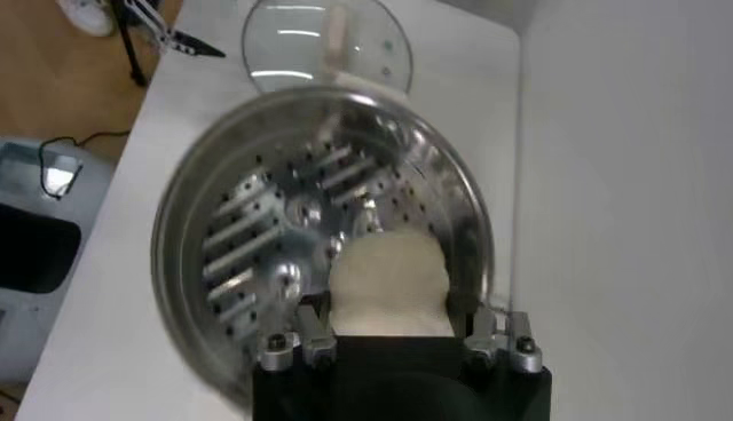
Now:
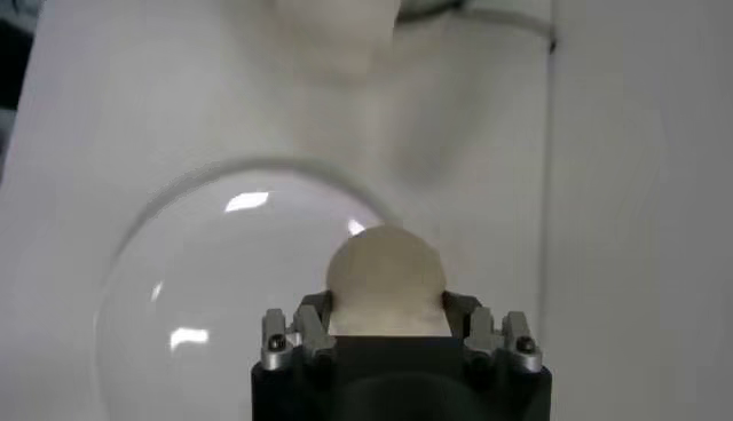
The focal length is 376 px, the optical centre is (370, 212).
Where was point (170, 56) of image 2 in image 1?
[160, 366]
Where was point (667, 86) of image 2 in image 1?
out of view
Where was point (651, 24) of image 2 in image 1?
[577, 366]
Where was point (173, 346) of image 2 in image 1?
out of view
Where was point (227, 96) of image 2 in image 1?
[207, 402]
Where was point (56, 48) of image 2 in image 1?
[62, 366]
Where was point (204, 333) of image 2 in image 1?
out of view
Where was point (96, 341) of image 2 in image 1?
out of view
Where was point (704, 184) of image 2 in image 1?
out of view
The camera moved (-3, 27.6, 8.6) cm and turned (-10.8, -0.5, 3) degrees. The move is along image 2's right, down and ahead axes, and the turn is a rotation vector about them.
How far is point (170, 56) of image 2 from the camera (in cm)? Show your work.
Same point in image 1: (160, 366)
Lens distortion: small
With the camera's turn undone = (160, 366) rotated by (10.8, 0.5, -3) degrees = (182, 298)
Parallax in y = 298 - 56 = 242 px
Pixels from centre = 298 - 212 = 86 px
Depth = (focal length * move down - pixels from centre * move ahead) / parallax = (376 * 27.6 - 86 * 8.6) / 242 = (10377.6 - 739.6) / 242 = 9638 / 242 = 39.8 cm
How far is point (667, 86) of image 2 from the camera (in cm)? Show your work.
Same point in image 1: out of view, so can't triangulate
Depth ~ 35.8 cm
